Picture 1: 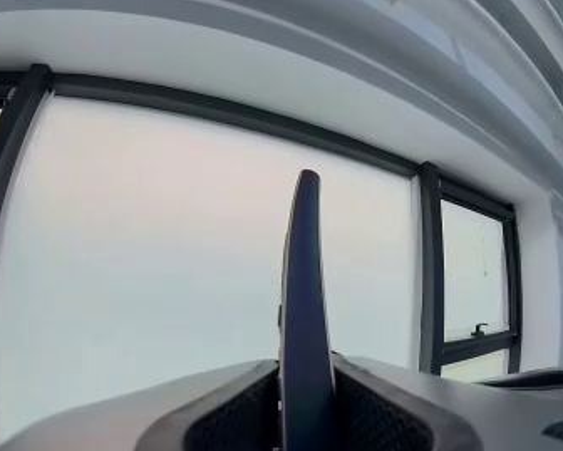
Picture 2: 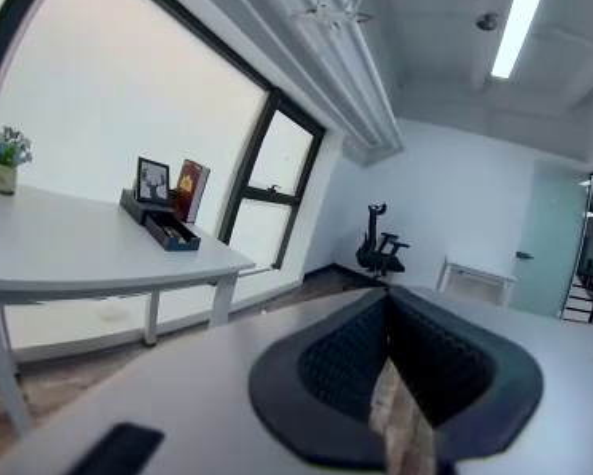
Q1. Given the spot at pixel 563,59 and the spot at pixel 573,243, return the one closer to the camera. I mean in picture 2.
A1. Of the spot at pixel 563,59 and the spot at pixel 573,243, the shallower in depth is the spot at pixel 563,59.

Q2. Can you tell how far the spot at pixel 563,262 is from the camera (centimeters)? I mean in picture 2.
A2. Measured from the camera, the spot at pixel 563,262 is 188.3 centimeters away.

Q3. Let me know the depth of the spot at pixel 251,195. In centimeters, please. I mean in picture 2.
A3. The distance from the camera to the spot at pixel 251,195 comes out to 213.9 centimeters.

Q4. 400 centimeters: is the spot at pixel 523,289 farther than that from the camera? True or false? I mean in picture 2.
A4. False

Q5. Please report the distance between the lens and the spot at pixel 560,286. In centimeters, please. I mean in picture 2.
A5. The distance from the camera to the spot at pixel 560,286 is 192.8 centimeters.

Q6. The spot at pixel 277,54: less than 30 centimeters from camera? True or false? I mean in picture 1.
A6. False

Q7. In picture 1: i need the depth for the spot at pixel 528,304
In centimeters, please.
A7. The range from the camera to the spot at pixel 528,304 is 112.6 centimeters.

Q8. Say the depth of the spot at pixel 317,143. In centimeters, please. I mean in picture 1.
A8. The distance from the camera to the spot at pixel 317,143 is 98.3 centimeters.

